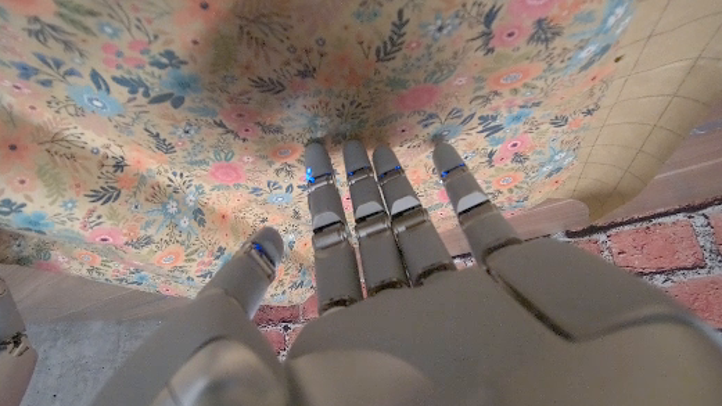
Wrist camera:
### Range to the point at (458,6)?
Approximately 107 millimetres

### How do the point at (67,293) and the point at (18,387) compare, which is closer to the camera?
The point at (18,387)

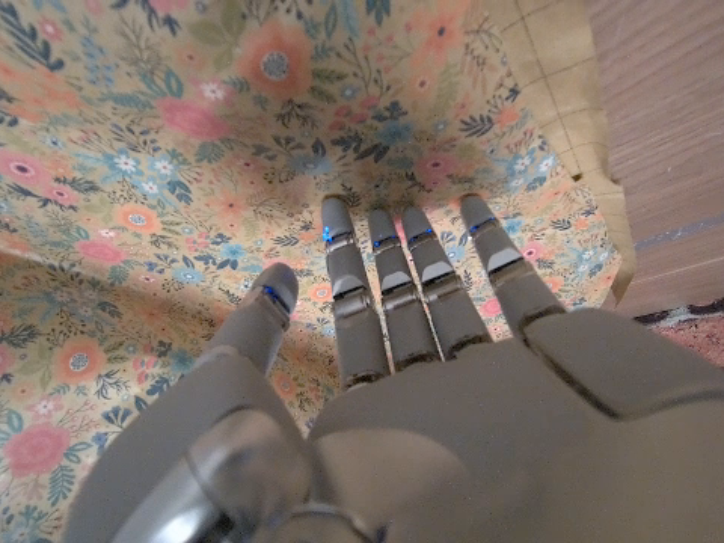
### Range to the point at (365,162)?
Approximately 138 millimetres

